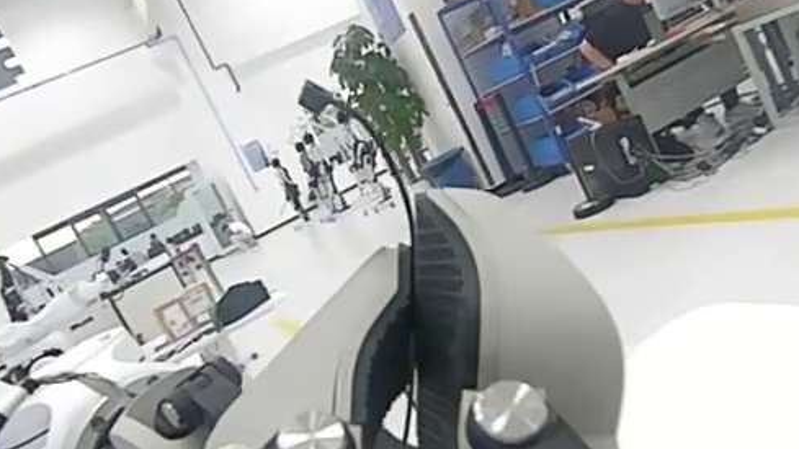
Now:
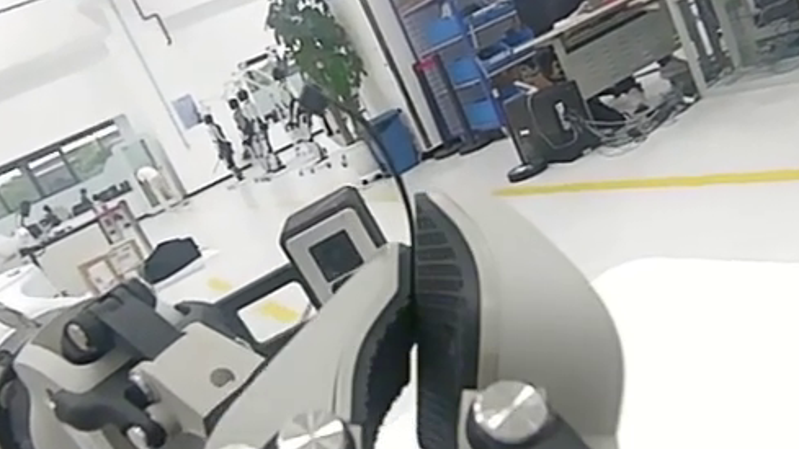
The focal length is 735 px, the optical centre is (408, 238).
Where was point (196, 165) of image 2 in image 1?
[264, 207]
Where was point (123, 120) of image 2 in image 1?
[194, 165]
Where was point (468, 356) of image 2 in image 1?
on the gripper
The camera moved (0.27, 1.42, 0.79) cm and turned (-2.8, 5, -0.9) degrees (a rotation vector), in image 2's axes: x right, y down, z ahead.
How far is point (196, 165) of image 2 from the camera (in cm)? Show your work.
Same point in image 1: (264, 207)
Lens distortion: small
Corrected for the turn = (264, 207) rotated by (2.8, -5, 0.9) degrees = (196, 167)
Shift in y = 167 − 165 = 2 px, too small to triangulate
Estimated depth ≈ 655.9 cm
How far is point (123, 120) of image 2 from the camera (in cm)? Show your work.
Same point in image 1: (194, 165)
Lens distortion: small
Corrected for the turn = (194, 165) rotated by (2.8, -5, 0.9) degrees = (122, 122)
Shift in y = 122 − 120 = 2 px, too small to triangulate
Estimated depth ≈ 662.8 cm
